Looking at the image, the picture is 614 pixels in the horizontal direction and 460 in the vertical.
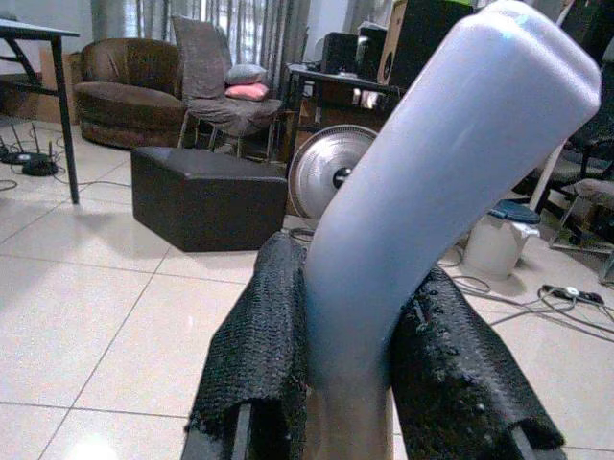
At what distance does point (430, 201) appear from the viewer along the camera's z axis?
0.064m

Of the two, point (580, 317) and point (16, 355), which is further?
point (580, 317)

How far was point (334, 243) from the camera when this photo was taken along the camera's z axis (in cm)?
7.2

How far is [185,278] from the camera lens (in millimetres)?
1204

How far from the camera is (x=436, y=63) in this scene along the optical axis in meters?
0.066

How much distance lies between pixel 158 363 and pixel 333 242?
942 mm

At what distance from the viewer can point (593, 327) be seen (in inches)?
51.98

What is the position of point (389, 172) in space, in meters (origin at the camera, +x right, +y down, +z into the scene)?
(0.014, -0.009, 0.066)

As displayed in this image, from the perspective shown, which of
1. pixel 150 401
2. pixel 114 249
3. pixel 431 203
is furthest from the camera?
pixel 114 249

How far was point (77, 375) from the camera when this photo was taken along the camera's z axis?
0.828 meters

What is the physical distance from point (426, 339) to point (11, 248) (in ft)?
4.826

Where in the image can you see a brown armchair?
(124, 101)

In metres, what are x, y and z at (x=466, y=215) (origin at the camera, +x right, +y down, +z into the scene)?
(0.027, -0.002, 0.065)

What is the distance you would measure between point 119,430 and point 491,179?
0.874 metres

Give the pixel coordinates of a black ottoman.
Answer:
(216, 196)

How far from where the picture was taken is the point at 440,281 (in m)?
0.075

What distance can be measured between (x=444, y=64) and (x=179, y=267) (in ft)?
4.198

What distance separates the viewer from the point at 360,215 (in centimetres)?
6.9

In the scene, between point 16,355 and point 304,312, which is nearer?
point 304,312

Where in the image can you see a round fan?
(330, 171)
